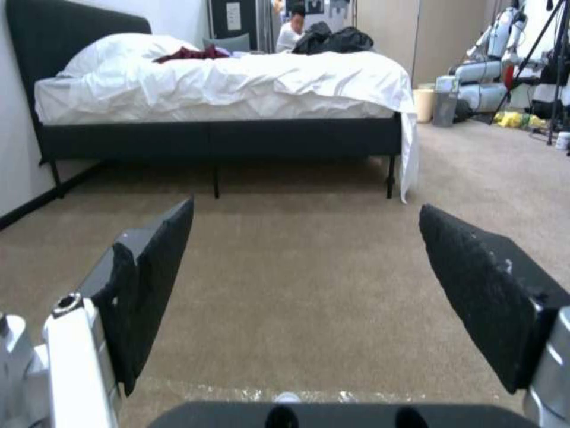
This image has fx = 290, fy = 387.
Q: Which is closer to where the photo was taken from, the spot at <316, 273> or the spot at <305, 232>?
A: the spot at <316, 273>
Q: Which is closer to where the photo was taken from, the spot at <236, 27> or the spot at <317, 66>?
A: the spot at <317, 66>
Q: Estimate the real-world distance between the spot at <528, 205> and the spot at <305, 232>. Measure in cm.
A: 118 centimeters
